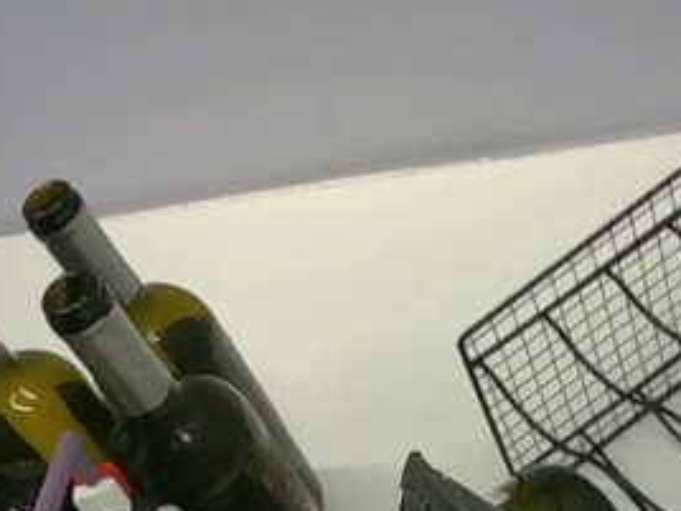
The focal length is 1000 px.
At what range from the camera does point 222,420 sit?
458 mm

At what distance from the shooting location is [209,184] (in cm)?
91.8

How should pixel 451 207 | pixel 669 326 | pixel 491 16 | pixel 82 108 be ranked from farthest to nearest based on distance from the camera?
1. pixel 82 108
2. pixel 451 207
3. pixel 491 16
4. pixel 669 326

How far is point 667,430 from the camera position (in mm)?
607

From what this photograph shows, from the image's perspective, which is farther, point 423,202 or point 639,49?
point 423,202

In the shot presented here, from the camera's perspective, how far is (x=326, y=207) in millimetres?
863

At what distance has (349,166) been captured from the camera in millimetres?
873

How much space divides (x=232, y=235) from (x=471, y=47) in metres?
0.256

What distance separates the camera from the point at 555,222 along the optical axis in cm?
76.1

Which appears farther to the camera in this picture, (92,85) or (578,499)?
(92,85)

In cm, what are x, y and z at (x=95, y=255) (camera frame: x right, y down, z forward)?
(-11.8, 0.0, 47.4)

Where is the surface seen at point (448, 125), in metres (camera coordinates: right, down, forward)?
(0.081, -0.100, 0.823)

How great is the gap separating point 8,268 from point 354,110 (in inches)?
15.25

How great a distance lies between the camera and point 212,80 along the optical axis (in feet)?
2.720

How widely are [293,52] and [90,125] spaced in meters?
0.212

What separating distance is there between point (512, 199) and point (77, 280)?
0.455 metres

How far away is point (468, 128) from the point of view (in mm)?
822

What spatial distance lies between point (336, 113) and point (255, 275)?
146 millimetres

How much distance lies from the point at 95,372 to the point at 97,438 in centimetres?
10.3

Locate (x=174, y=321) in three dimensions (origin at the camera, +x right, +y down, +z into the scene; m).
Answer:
(-0.086, 0.034, 0.509)

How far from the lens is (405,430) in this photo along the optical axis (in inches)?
26.33

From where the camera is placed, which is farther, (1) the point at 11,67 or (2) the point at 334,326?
(1) the point at 11,67

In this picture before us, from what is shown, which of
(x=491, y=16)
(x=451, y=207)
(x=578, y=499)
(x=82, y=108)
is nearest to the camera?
(x=578, y=499)
